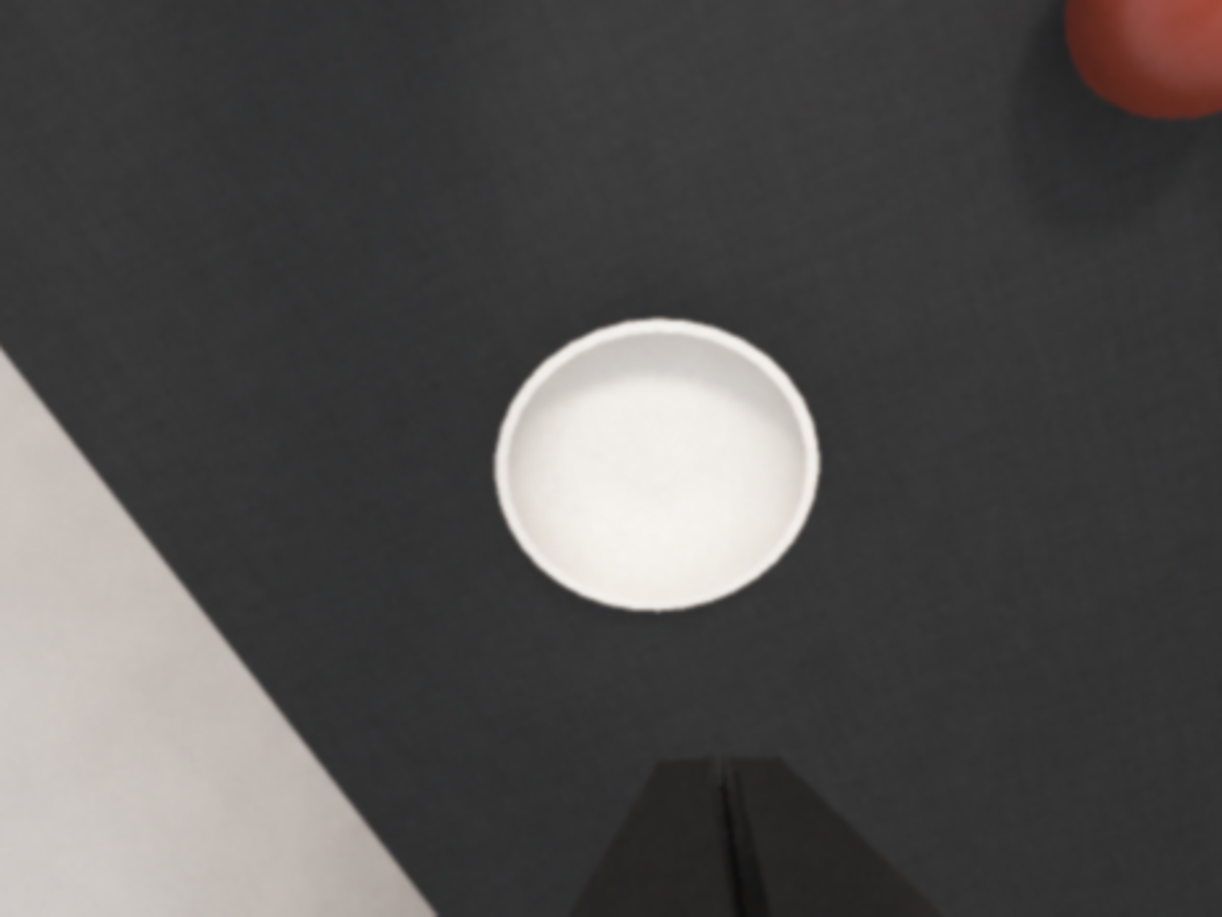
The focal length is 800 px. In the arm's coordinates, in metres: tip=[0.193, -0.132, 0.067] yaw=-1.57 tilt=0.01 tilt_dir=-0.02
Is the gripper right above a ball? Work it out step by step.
Ball: at (1191, 6)
Where the gripper would land: (658, 363)
Gap right in the picture ≈ 0.112 m
Gap up in the picture ≈ 0.093 m
Picture right, in the arm's axes = (cos(yaw), sin(yaw)) = (cos(-1.57), sin(-1.57)) = (0.001, -1.000)
Picture up, in the arm's axes = (-sin(yaw), cos(yaw)) = (1.000, 0.001)
Move = gap right × picture right + gap up × picture up = 0.112 × (0.001, -1.000) + 0.093 × (1.000, 0.001) = (0.093, -0.112) m
New position = tip + move = (0.193, -0.132) + (0.093, -0.112) = (0.286, -0.244) m
Distance to move = √(0.093² + (-0.112)²) = 0.146 m
Lined up (within 0.02 m)? 0.146 ≥ 0.02, so no
